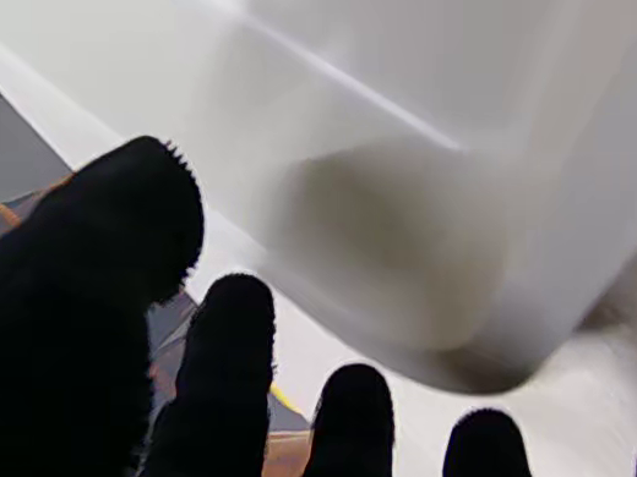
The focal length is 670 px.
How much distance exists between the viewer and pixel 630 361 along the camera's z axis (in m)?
0.145

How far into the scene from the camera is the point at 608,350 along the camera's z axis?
0.148 m

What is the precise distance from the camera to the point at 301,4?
12.6 centimetres

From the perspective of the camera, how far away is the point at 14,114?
353 mm

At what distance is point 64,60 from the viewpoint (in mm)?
147

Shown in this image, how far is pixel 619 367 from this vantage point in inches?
5.90

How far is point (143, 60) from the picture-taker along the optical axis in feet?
0.471

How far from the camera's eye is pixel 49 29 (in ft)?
0.489

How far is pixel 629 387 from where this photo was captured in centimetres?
15.3
